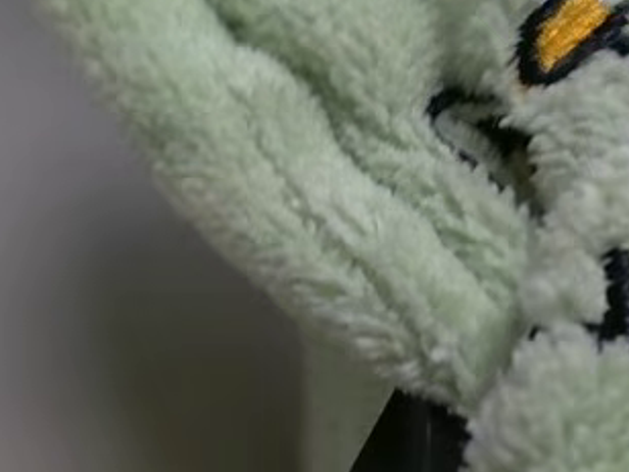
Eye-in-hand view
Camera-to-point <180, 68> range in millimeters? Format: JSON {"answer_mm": 76}
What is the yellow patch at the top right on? The yellow patch is on the fluffy pale green fabric.
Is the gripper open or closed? Can't tell from this view
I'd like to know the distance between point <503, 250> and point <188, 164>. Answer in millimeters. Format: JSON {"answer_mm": 29}
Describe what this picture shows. A close-up of fluffy pale green fabric with black and yellow embroidered details, against a blurry grey background with something black at the bottom.
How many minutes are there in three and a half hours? 210 minutes
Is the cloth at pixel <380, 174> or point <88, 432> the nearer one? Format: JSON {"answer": "cloth at pixel <380, 174>"}
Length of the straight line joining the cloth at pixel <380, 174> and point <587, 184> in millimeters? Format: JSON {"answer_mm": 20}
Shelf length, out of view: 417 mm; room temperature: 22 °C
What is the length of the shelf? The shelf is 417 mm long.
